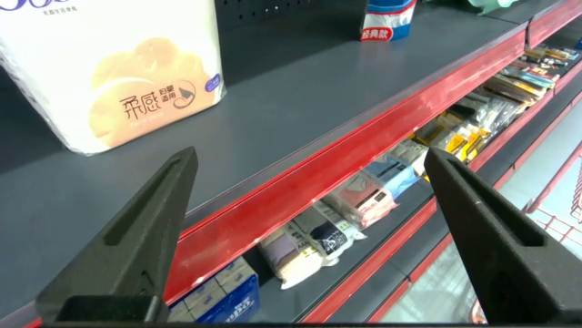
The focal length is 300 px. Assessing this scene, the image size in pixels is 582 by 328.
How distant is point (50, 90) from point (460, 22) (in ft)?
1.861

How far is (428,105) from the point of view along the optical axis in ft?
1.153

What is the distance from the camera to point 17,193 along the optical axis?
0.742 ft

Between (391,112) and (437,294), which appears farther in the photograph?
(437,294)

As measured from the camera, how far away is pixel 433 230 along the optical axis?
3.830 feet

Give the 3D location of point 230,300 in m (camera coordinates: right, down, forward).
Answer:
(-0.095, 0.204, 0.458)

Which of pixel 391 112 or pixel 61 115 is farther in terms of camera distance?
pixel 391 112

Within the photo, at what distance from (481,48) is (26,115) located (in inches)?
21.96

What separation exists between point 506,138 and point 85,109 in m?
1.130

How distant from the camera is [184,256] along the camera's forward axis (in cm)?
20.4

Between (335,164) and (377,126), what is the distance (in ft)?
0.217

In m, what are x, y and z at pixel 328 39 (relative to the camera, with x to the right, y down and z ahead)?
(0.055, -0.191, 0.439)

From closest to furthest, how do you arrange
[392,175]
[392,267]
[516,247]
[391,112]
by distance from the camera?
[516,247]
[391,112]
[392,175]
[392,267]

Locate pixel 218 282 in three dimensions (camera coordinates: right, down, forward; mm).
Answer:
(-116, 181, 468)

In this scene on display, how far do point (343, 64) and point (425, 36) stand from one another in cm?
16.5

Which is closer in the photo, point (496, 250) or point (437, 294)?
point (496, 250)

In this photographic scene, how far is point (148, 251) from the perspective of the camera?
0.268ft

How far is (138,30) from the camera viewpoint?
219 mm

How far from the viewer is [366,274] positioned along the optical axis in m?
0.668

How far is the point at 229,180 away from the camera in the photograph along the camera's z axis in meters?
0.232

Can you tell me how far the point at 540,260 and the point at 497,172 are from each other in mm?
1557

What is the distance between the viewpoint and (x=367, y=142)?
296 millimetres

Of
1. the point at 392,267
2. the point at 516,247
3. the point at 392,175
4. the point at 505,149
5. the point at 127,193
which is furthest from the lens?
the point at 505,149
